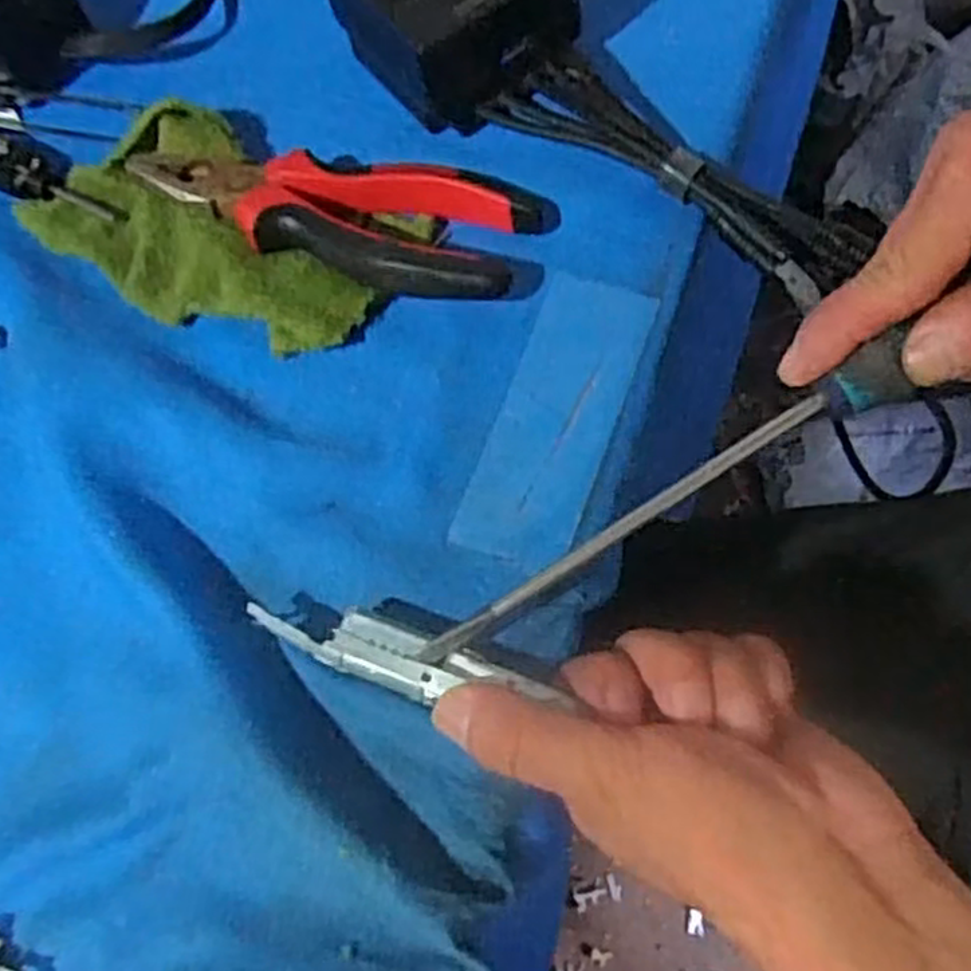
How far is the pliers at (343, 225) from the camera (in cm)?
35.9
